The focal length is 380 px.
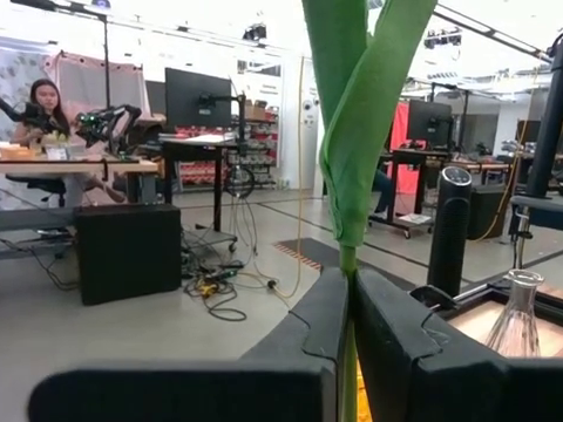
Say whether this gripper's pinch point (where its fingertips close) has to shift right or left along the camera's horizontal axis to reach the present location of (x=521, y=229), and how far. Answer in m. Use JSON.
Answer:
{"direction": "right", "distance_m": 0.624}

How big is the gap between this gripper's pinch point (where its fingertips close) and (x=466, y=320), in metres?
0.56

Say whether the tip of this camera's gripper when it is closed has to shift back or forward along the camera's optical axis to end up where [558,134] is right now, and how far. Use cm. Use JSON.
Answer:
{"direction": "forward", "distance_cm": 77.9}

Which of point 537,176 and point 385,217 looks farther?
point 385,217

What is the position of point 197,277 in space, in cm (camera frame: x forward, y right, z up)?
(284.7, -60.7, -48.7)

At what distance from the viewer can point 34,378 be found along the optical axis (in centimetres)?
174.3

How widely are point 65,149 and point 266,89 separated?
12.708ft

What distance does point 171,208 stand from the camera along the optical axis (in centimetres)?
254.9

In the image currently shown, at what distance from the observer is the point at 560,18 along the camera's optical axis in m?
4.17

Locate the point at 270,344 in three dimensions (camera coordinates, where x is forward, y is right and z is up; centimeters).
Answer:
(6.3, -0.2, -2.2)

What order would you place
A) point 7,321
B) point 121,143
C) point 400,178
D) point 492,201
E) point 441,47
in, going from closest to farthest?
point 7,321 < point 121,143 < point 492,201 < point 400,178 < point 441,47

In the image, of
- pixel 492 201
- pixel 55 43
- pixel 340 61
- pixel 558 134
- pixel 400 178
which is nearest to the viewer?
pixel 340 61

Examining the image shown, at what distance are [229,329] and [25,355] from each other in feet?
3.17

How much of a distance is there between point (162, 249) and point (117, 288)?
1.168 feet

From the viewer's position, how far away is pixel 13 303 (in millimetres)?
2407

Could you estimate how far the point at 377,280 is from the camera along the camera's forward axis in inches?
3.60

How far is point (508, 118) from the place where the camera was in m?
4.95

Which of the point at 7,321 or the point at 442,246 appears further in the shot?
the point at 7,321

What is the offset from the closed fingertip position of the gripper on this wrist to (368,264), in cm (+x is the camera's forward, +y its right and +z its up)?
(312.6, 74.0, -44.2)

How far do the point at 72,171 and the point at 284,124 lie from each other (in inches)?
154.82

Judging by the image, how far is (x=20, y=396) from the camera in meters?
1.63

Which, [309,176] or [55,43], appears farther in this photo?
[309,176]

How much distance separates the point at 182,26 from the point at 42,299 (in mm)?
4091

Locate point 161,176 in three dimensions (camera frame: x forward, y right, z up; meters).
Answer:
(3.093, -0.940, 0.272)

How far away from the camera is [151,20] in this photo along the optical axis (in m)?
5.00

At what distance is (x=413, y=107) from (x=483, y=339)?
3606 mm

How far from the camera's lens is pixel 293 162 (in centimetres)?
600.9
